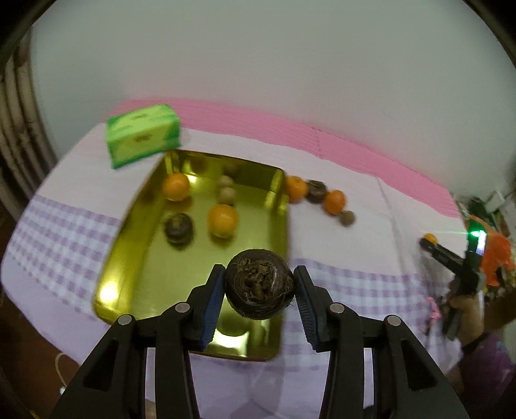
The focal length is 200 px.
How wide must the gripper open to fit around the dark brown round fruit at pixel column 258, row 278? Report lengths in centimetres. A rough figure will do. Approximately 4 cm.
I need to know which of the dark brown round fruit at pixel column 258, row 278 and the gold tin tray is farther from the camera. The gold tin tray is further away.
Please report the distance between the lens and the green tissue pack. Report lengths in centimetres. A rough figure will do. Maybe 25 cm.
